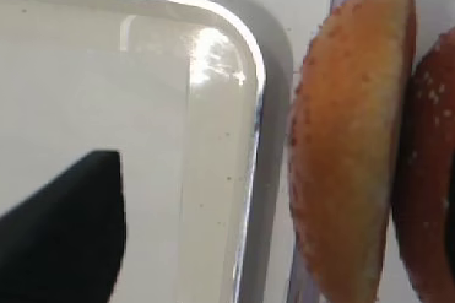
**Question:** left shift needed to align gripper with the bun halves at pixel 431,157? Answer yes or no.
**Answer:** No.

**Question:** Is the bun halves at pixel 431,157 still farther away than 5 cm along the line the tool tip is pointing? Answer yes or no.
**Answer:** No.

